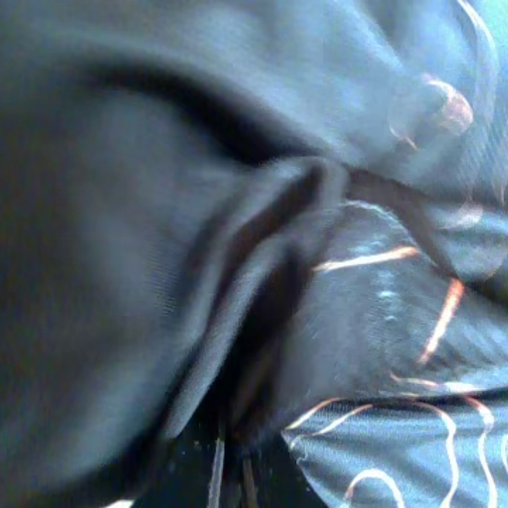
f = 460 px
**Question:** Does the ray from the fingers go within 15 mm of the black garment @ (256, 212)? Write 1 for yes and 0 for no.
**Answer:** 0

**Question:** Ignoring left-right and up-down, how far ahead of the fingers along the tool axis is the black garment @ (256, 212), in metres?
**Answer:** 0.026

